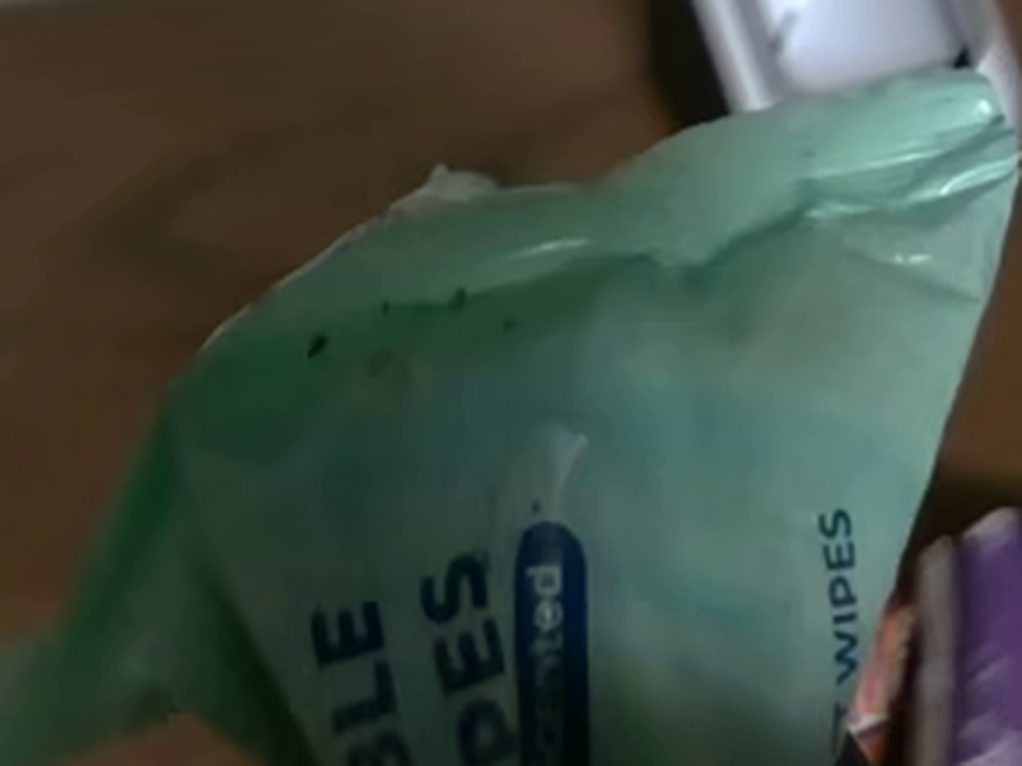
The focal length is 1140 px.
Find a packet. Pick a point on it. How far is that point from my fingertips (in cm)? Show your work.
Where the fingertips would meet: pixel (615, 741), depth ≈ 9.5 cm
Packet: pixel (502, 543), depth ≈ 7.5 cm
Ahead = object depth - fingertip depth = 7.5 - 9.5 = -2.0 cm
Right of the fingertips ≈ -0.7 cm
Down from the fingertips ≈ -2.0 cm
Total distance = sqrt(ahead^2 + right^2 + down^2) = sqrt((-2.0)^2 + (-0.7)^2 + (-2.0)^2) = 2.9 cm
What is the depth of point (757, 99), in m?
0.32
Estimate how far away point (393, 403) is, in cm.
8.0
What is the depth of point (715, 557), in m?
0.08
